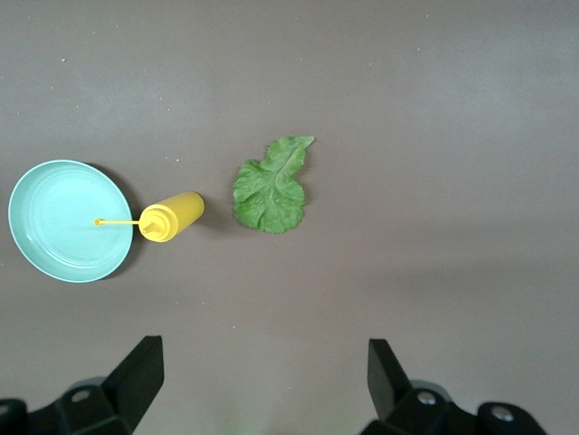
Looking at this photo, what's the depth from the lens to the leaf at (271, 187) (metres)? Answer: That's 0.544 metres.
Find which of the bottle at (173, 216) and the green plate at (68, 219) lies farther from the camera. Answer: The green plate is the farther one.
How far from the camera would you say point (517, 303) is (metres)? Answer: Somewhere near 0.583 metres.
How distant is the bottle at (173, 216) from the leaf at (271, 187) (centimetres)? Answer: Just about 16.9 centimetres.
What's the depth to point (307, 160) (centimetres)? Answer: 54.7 centimetres from the camera.
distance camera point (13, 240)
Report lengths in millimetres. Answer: Depth: 586 millimetres.
